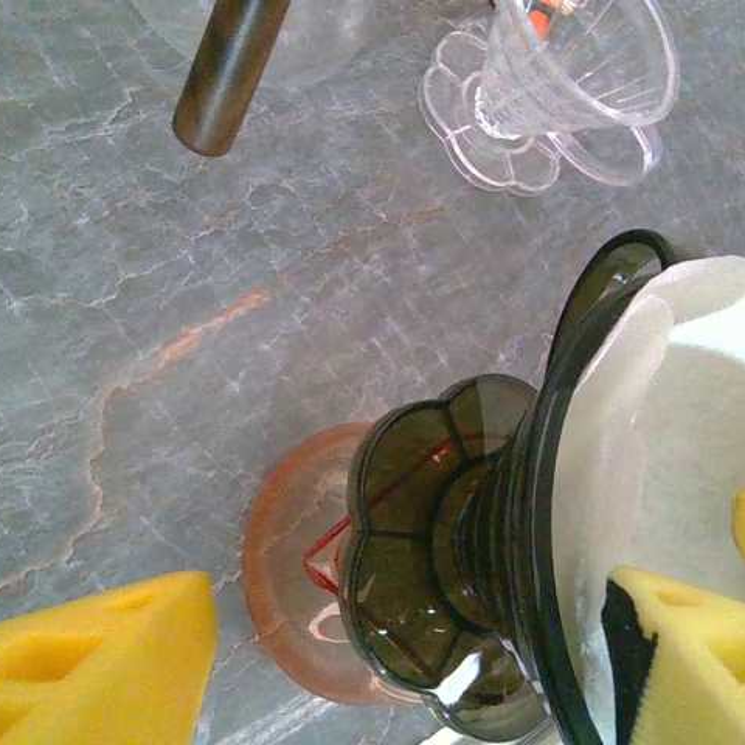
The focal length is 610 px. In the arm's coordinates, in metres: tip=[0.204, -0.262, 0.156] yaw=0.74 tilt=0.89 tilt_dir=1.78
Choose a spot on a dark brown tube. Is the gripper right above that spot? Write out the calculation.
Dark brown tube: at (242, 27)
Spot straight below the gripper: (188, 575)
Offset right in the image ≈ -0.014 m, after correcting for the viewing angle (in raw pixels, the point is right of the landing spot)
Offset up in the image ≈ 0.166 m
Image right, in the arm's axes = (cos(yaw), sin(yaw)) = (cos(0.74), sin(0.74)) = (0.738, 0.674)
Image up, in the arm's axes = (-sin(yaw), cos(yaw)) = (-0.674, 0.738)
Move = offset right × image right + offset up × image up = -0.014 × (0.738, 0.674) + 0.166 × (-0.674, 0.738) = (-0.122, 0.113) m
New position = tip + move = (0.204, -0.262) + (-0.122, 0.113) = (0.082, -0.149) m
Distance to move = √((-0.122)² + 0.113²) = 0.166 m
Lined up (within 0.02 m)? 0.166 ≥ 0.02, so no
